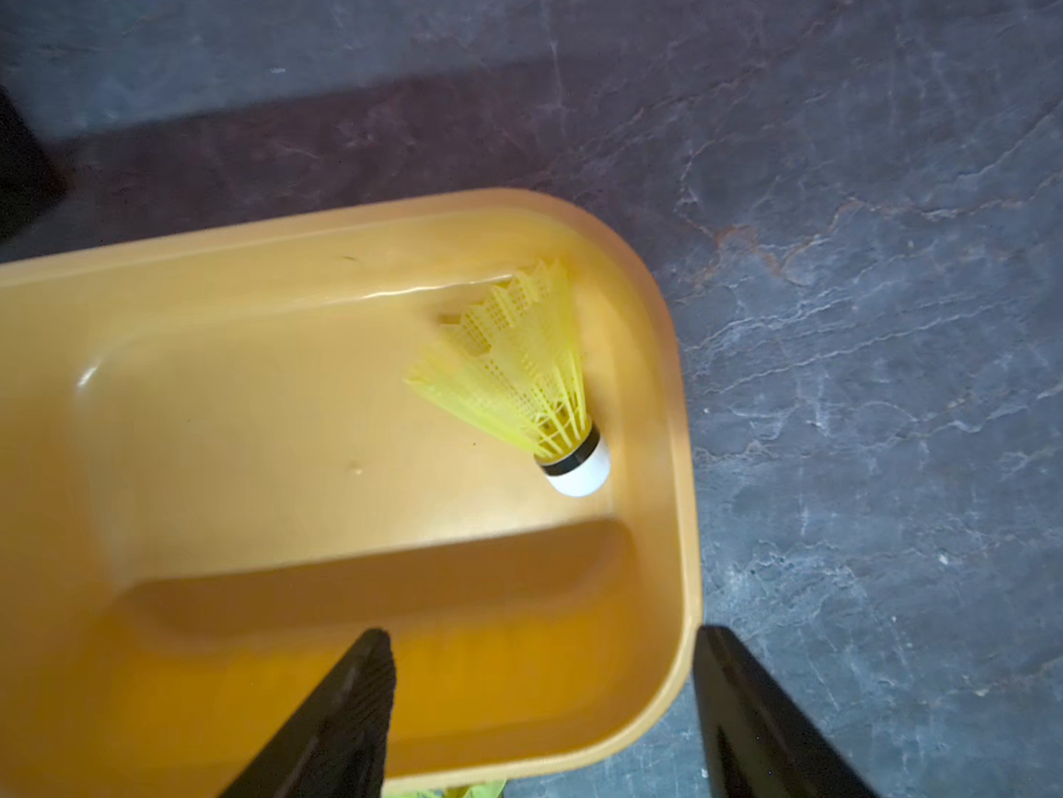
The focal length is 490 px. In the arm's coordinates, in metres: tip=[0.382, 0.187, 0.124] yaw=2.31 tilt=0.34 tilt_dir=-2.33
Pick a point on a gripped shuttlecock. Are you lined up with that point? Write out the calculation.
Gripped shuttlecock: at (500, 374)
Spot straight below the gripper: (551, 493)
Offset right in the picture: about -0.015 m
Offset up in the picture: about 0.046 m
Picture right, in the arm's axes = (cos(yaw), sin(yaw)) = (cos(2.31), sin(2.31)) = (-0.674, 0.739)
Picture up, in the arm's axes = (-sin(yaw), cos(yaw)) = (-0.739, -0.674)
Move = offset right * picture right + offset up * picture up = -0.015 * (-0.674, 0.739) + 0.046 * (-0.739, -0.674) = (-0.024, -0.042) m
New position = tip + move = (0.382, 0.187) + (-0.024, -0.042) = (0.358, 0.145) m
Distance to move = sqrt((-0.024)^2 + (-0.042)^2) = 0.048 m
Lined up (within 0.02 m)? 0.048 >= 0.02, so no
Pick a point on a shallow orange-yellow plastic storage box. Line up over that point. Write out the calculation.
Shallow orange-yellow plastic storage box: at (168, 488)
Spot straight below the gripper: (551, 493)
Offset right in the picture: about -0.162 m
Offset up in the picture: about -0.005 m
Picture right, in the arm's axes = (cos(yaw), sin(yaw)) = (cos(2.31), sin(2.31)) = (-0.674, 0.739)
Picture up, in the arm's axes = (-sin(yaw), cos(yaw)) = (-0.739, -0.674)
Move = offset right * picture right + offset up * picture up = -0.162 * (-0.674, 0.739) + (-0.005) * (-0.739, -0.674) = (0.113, -0.116) m
New position = tip + move = (0.382, 0.187) + (0.113, -0.116) = (0.495, 0.071) m
Distance to move = sqrt(0.113^2 + (-0.116)^2) = 0.162 m
Lined up already (within 0.02 m)? 0.162 >= 0.02, so no
